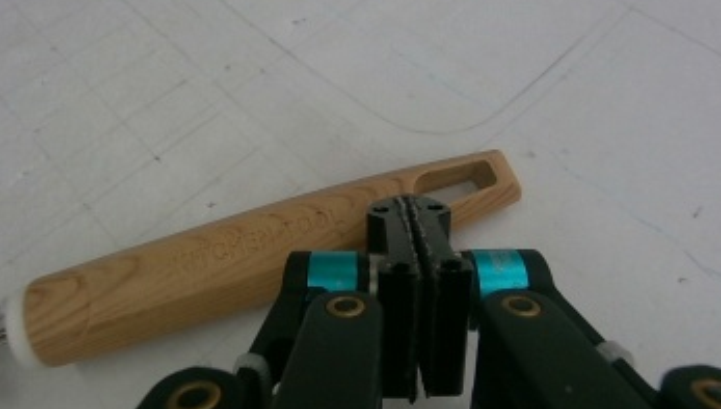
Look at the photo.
Input: From where this photo was taken, how far away is the spot at column 333, row 235, in inches? Format: JSON
Output: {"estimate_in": 4}
Input: Would the spot at column 591, row 281 be farther from the viewpoint than the spot at column 412, row 341? Format: JSON
Output: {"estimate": true}
Input: Which is more close to camera, the spot at column 296, row 3 or the spot at column 310, row 108? Format: JSON
Output: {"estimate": "spot at column 310, row 108"}
